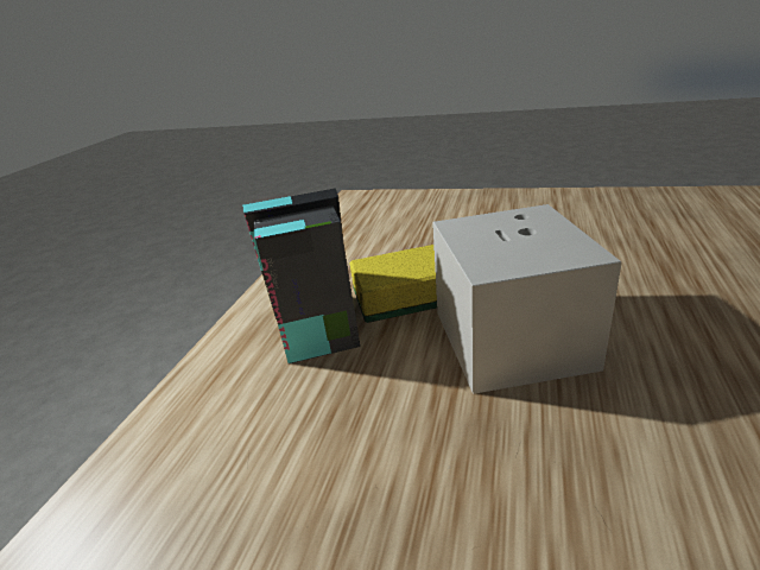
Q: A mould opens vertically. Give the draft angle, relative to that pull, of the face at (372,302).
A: Around 0°.
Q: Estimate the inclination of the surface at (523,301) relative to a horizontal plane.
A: Around 90°.
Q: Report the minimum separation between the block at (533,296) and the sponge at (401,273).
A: Around 0.007 meters.
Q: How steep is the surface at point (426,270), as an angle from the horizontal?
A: Around 1°.
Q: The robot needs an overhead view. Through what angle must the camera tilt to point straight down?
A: Around 60°.
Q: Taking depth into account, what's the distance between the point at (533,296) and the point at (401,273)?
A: Around 0.131 meters.
